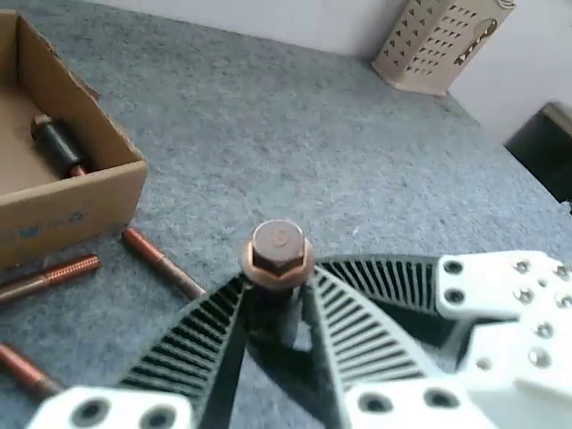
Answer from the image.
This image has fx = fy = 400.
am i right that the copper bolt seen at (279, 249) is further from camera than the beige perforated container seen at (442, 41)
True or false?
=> False
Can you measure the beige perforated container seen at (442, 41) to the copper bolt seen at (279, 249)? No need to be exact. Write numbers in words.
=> Twenty-four inches
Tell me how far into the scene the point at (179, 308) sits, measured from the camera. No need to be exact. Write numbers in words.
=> Nine inches
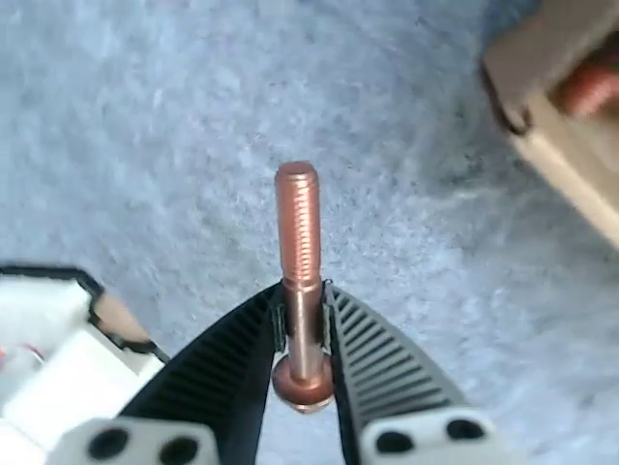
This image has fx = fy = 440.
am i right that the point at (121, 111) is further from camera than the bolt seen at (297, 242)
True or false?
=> True
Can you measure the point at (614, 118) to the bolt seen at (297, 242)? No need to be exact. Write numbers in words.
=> Four inches
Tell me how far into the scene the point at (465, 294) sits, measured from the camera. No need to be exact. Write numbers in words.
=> Seven inches
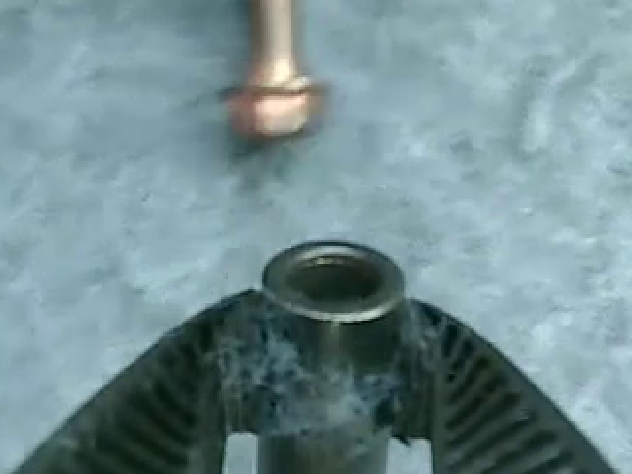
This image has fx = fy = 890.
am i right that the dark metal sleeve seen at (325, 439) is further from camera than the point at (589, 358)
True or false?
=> False
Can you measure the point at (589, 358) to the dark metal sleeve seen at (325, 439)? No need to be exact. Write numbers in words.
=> Three inches
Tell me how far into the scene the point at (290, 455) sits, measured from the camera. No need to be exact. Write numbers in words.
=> Four inches
